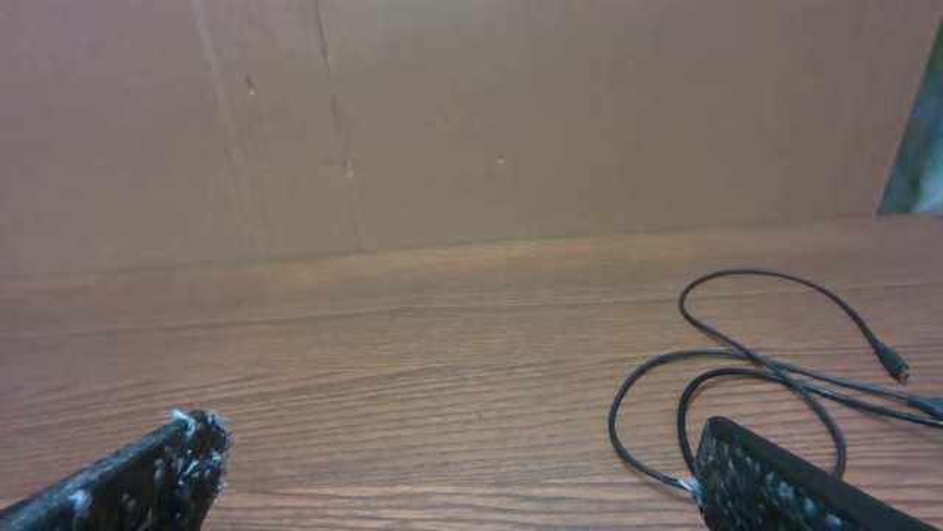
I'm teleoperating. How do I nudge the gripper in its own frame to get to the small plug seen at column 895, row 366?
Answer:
right by 312 mm, down by 142 mm, forward by 215 mm
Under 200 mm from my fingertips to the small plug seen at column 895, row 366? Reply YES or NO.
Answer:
NO
